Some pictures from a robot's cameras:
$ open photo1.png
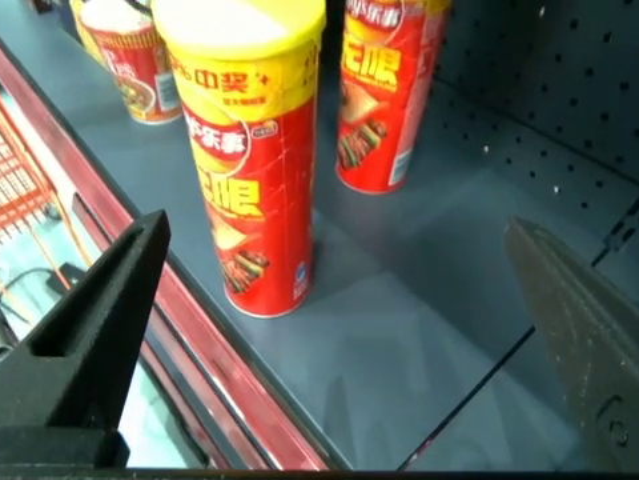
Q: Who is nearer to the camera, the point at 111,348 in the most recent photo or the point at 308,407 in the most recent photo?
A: The point at 111,348 in the most recent photo
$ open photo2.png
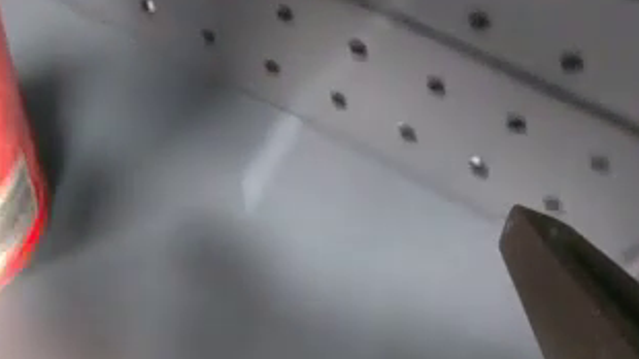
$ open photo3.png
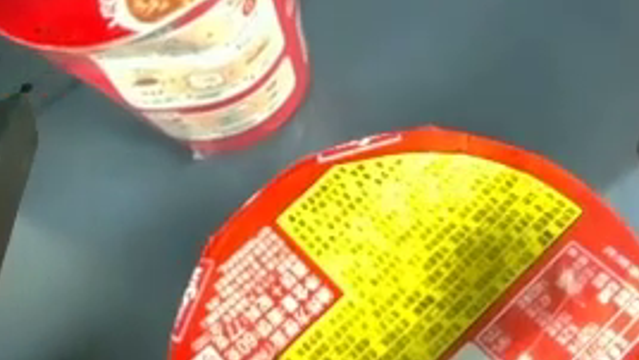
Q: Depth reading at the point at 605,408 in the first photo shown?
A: Approx. 0.083 m
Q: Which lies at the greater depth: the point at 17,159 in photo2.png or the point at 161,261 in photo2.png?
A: The point at 161,261 in photo2.png
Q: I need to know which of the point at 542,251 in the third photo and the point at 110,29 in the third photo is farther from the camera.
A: The point at 110,29 in the third photo
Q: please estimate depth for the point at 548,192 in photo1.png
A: Approx. 0.403 m
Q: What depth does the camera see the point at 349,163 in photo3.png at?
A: Approx. 0.166 m
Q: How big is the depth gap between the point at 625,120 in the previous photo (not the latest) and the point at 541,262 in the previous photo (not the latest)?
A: Approx. 0.085 m
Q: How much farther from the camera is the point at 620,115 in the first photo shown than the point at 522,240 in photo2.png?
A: 0.211 m
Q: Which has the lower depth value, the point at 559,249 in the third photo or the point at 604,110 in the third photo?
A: The point at 559,249 in the third photo
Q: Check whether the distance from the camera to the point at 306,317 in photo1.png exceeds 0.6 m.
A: No
